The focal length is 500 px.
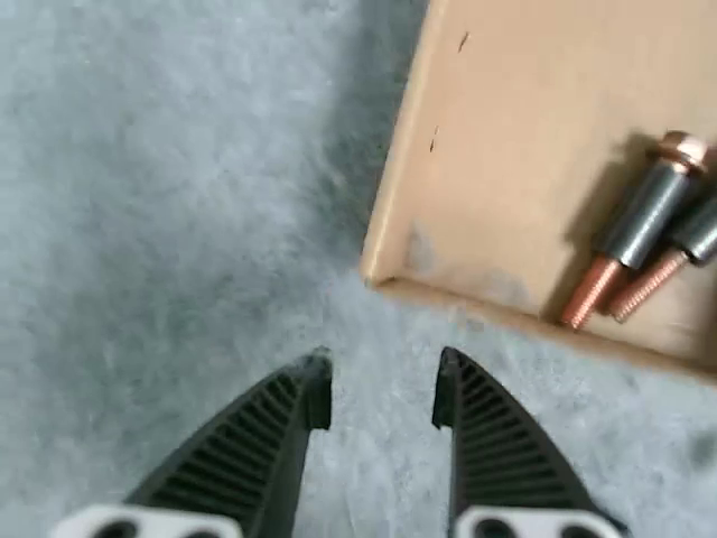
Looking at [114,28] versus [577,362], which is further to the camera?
[114,28]

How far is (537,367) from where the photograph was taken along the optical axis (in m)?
0.19

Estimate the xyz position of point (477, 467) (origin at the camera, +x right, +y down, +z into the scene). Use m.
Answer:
(0.018, 0.034, 0.088)

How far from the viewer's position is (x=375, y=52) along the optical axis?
0.653ft

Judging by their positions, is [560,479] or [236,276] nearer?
[560,479]

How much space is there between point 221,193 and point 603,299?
15.6 centimetres

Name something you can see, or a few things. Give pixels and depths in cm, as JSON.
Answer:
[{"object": "cardboard box", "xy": [515, 135], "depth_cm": 18.8}]

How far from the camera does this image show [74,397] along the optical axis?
0.23m

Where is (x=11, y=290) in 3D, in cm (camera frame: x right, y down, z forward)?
(-16.9, 1.0, 23.7)

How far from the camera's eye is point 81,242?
229 mm

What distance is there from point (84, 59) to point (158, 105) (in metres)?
0.04

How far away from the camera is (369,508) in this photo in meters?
0.21

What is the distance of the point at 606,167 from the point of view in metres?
0.18

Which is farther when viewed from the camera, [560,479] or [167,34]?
[167,34]

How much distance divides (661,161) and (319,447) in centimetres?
16.6

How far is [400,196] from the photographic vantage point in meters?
0.16

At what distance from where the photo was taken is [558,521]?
0.246ft

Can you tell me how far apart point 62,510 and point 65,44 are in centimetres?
21.3
